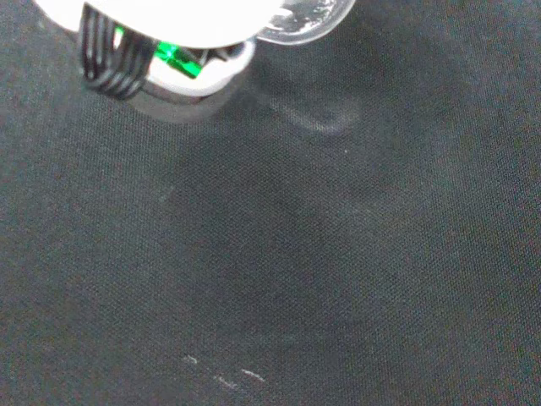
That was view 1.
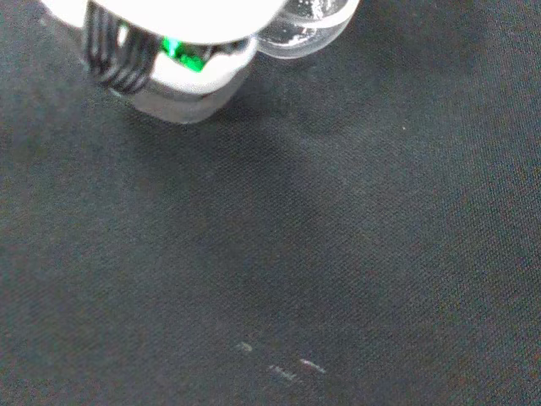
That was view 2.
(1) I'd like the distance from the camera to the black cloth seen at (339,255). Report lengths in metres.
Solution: 0.122
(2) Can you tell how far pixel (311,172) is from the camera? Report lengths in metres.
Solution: 0.129
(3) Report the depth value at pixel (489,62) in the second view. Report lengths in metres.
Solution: 0.147
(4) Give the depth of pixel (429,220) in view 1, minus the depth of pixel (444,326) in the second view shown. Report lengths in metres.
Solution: 0.023
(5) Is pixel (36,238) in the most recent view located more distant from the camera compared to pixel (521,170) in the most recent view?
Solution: no
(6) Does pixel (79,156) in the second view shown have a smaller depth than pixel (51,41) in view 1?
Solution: yes
